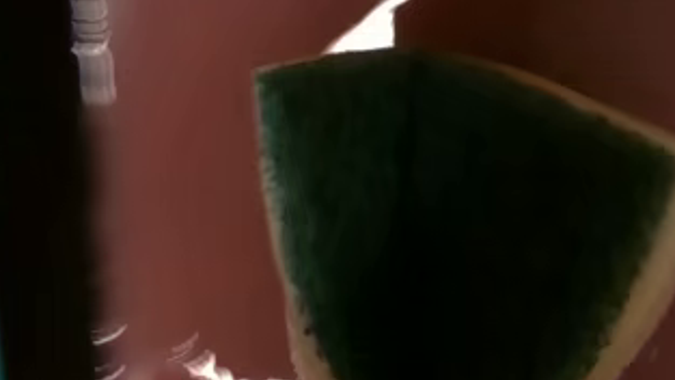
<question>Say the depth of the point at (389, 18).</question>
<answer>16.1cm.</answer>
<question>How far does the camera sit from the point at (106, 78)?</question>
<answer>17.7cm.</answer>
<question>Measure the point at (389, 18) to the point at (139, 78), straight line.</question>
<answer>6.3cm.</answer>
